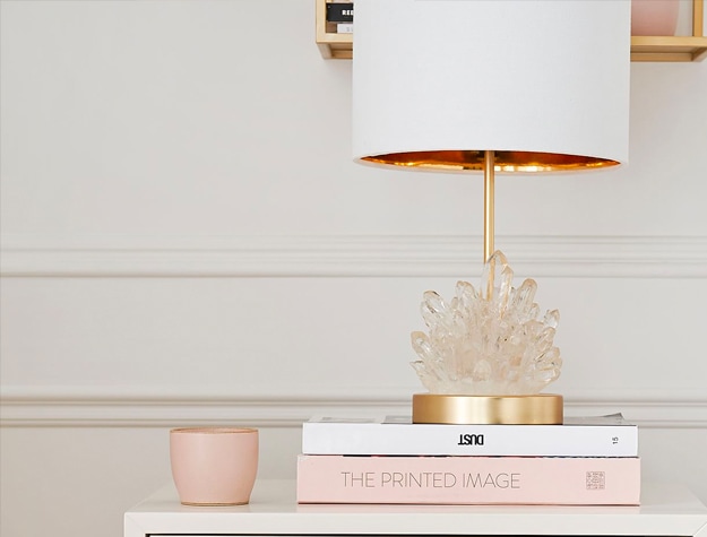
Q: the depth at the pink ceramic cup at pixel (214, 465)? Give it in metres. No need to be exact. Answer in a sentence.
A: In this image, the depth of the pink ceramic cup at pixel (214, 465) is roughly 1.53 metres.
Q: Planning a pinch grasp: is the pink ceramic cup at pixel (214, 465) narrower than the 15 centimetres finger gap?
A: yes
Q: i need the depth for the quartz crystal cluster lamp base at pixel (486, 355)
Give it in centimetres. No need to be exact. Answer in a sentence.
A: From the viewpoint of this photo, the quartz crystal cluster lamp base at pixel (486, 355) is 157 centimetres away.
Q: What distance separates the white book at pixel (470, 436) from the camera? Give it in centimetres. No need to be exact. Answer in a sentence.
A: From where the picture was taken, the white book at pixel (470, 436) is about 153 centimetres away.
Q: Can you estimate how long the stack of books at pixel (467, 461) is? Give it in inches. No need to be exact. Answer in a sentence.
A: At full length, the stack of books at pixel (467, 461) measures close to 12 inches.
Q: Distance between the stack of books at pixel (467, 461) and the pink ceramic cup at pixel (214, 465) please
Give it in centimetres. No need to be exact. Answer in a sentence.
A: The real-world distance between the stack of books at pixel (467, 461) and the pink ceramic cup at pixel (214, 465) is approximately 23 centimetres.
